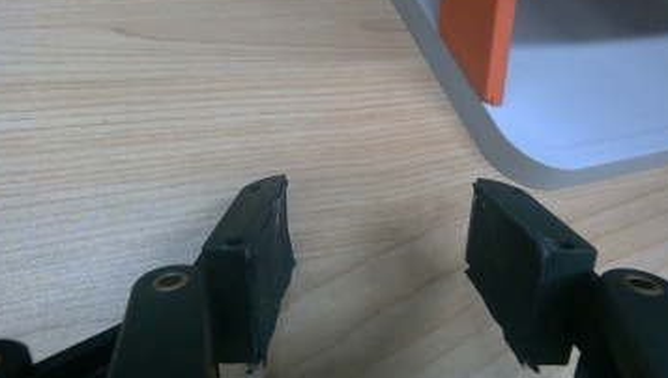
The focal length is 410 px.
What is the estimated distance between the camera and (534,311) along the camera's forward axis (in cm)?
7.0

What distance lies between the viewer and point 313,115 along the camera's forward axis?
136 millimetres

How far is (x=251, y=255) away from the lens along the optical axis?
0.068 meters

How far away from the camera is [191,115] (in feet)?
0.414

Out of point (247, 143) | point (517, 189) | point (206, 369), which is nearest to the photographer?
point (206, 369)

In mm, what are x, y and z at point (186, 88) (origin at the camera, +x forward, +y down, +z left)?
(131, -32, 47)

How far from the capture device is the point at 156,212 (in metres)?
0.108

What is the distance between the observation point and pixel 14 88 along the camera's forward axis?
119mm

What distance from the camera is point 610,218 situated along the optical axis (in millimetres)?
136

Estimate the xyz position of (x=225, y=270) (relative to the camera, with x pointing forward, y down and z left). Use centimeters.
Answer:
(6.8, 1.4, 1.8)

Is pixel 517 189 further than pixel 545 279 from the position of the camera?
Yes

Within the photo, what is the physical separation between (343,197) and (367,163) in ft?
0.051

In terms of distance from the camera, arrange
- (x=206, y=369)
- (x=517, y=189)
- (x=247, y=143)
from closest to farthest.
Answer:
(x=206, y=369) < (x=517, y=189) < (x=247, y=143)

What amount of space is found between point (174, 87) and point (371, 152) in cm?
6.6

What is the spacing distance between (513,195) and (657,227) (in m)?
0.090

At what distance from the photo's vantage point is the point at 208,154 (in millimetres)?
120

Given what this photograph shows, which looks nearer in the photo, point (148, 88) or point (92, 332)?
point (92, 332)

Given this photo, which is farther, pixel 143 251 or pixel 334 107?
pixel 334 107

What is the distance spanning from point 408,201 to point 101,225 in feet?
0.278

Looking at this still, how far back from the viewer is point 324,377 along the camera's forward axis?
9.4cm

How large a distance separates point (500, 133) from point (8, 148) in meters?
0.143

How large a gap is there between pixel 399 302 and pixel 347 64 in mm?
89

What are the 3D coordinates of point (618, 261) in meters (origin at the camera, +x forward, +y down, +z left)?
(0.127, 0.023, -0.091)
